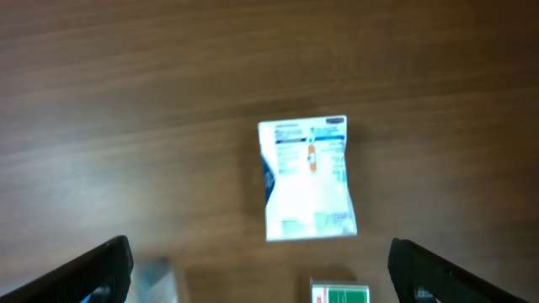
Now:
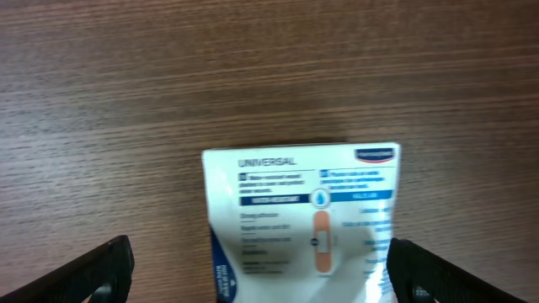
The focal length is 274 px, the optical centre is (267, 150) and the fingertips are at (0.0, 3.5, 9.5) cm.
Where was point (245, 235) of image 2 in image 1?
[278, 157]
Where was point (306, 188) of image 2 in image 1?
[304, 135]
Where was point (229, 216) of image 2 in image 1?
[271, 149]
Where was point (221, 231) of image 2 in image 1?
[267, 155]
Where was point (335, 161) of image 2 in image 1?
[317, 124]
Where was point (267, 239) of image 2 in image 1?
[287, 158]
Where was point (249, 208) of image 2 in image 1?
[279, 145]
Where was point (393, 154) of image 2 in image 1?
[344, 120]
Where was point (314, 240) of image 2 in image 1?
[308, 157]
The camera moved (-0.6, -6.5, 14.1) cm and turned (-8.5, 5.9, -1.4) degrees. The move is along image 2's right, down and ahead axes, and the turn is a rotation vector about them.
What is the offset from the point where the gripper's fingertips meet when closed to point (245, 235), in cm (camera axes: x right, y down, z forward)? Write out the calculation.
In image 1: (278, 157)
Lens distortion: small
Corrected for the turn = (278, 157) rotated by (8.5, -5.9, 1.4) degrees = (250, 116)
Disparity in y = 116 - 235 = -119 px
Pixels from centre = 116 - 150 = -34 px
Depth = (focal length * move down - pixels from centre * move ahead) / disparity = (274 * (-6.5) - (-34) * 14.1) / (-119) = (-1781 - (-479.4)) / (-119) = -1301.6 / (-119) = 10.9 cm
Right of the camera = (x - centre x) * depth / focal length = (245 - 267) * 10.9 / 274 = -0.9 cm
Down from the camera = (y - centre y) * depth / focal length = (235 - 150) * 10.9 / 274 = 3.4 cm
From the fingertips = (right, down, depth) - fingertips = (-0.9, 3.4, 10.9) - (0.0, 3.5, 9.5) = (-0.9, -0.1, 1.4) cm
If I closed now, would that point be between the fingertips? maybe
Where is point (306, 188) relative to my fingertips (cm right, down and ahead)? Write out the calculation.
In image 1: (304, 135)
Lens distortion: small
Corrected for the turn = (304, 135) rotated by (8.5, -5.9, 1.4) degrees = (277, 94)
Disparity in y = 94 - 188 = -94 px
Pixels from centre = 94 - 150 = -56 px
Depth = (focal length * move down - pixels from centre * move ahead) / disparity = (274 * (-6.5) - (-56) * 14.1) / (-94) = (-1781 - (-789.6)) / (-94) = -991.4 / (-94) = 10.5 cm
Right of the camera = (x - centre x) * depth / focal length = (306 - 267) * 10.5 / 274 = 1.5 cm
Down from the camera = (y - centre y) * depth / focal length = (188 - 150) * 10.5 / 274 = 1.5 cm
From the fingertips = (right, down, depth) - fingertips = (1.5, 1.5, 10.5) - (0.0, 3.5, 9.5) = (1.5, -2.0, 1.0) cm
If I closed now, would that point be between the fingertips? no
